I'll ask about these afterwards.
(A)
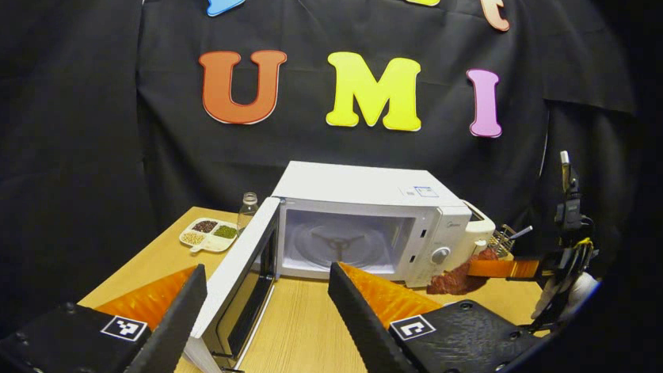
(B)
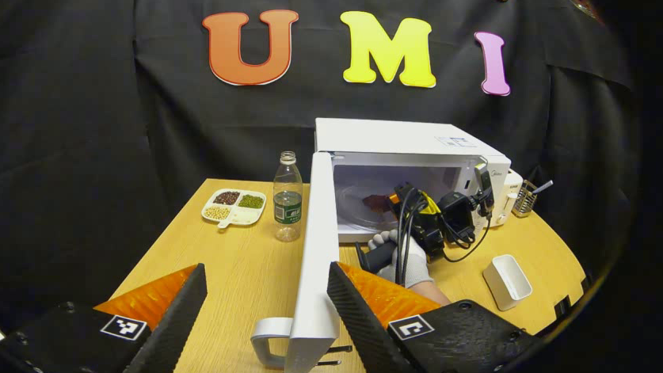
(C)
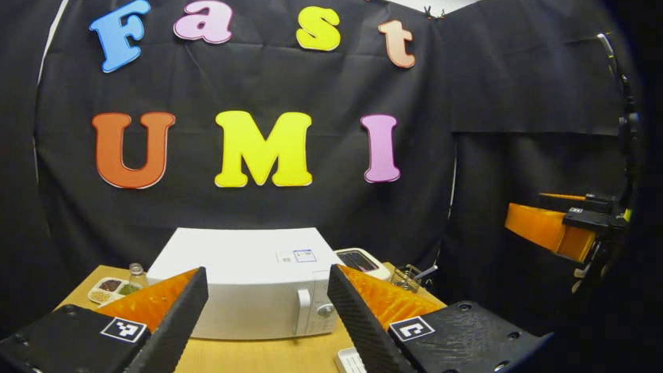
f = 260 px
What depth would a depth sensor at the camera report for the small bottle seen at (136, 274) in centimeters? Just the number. 40.8
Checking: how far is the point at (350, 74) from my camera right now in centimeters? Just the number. 93.0
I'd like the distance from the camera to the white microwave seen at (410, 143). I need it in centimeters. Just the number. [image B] 48.2
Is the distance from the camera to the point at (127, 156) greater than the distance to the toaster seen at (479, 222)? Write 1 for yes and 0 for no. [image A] 1
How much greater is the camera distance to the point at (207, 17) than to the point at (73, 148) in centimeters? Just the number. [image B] 12.6
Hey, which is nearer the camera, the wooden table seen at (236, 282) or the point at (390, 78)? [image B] wooden table seen at (236, 282)
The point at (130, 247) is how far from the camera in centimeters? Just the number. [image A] 76.9
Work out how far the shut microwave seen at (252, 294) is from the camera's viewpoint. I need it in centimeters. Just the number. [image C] 42.4
